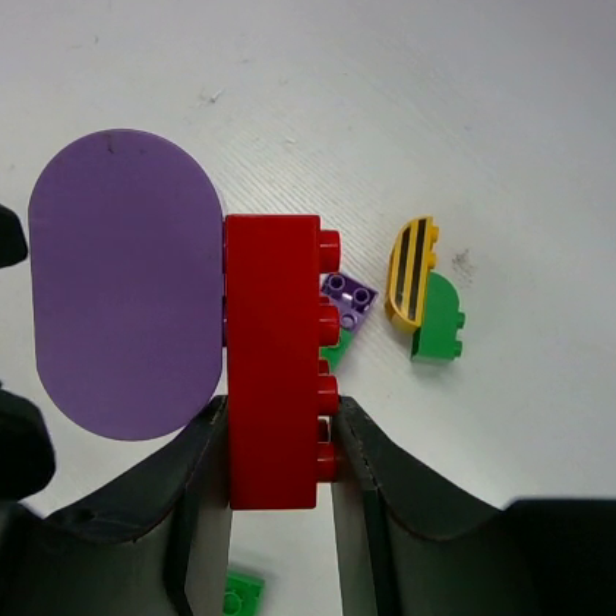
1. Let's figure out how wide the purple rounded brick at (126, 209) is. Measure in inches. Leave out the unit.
1.5
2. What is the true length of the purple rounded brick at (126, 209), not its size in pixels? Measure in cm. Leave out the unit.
6.2
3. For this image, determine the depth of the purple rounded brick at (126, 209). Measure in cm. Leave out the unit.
11.2
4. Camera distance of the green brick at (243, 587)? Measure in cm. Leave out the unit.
31.2
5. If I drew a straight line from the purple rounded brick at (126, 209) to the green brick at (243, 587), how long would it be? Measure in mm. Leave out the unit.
259
